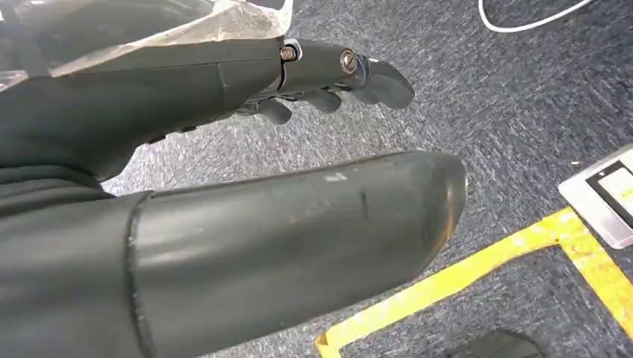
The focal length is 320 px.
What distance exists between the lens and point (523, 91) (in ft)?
1.501

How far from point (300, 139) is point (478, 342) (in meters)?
0.447

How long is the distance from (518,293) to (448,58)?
1.208ft

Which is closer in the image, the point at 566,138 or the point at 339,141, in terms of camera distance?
the point at 566,138

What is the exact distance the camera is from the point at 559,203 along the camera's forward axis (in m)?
0.422

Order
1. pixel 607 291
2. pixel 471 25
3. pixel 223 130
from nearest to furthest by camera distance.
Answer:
pixel 607 291
pixel 471 25
pixel 223 130

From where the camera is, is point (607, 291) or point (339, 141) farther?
point (339, 141)

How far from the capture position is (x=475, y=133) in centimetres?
48.4

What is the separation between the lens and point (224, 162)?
721 mm

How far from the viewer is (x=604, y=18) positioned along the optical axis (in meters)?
0.419

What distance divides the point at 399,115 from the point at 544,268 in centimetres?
30.7

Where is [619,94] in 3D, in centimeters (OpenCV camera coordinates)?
(37.2, -11.5, 40.3)

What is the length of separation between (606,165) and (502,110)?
14.3cm

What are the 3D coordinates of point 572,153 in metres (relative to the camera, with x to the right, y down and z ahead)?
(0.327, -0.042, 0.421)

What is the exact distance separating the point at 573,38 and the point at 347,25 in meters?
0.367

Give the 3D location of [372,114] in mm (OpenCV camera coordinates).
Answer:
(83, -123, 563)

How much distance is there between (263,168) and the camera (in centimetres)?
66.3

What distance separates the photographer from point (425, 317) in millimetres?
509

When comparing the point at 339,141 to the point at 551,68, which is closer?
the point at 551,68

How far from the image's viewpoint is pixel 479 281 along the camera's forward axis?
46.9cm

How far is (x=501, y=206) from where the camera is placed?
1.506ft

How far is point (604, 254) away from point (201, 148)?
76.1 centimetres

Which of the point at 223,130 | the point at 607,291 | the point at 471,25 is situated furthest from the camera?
the point at 223,130
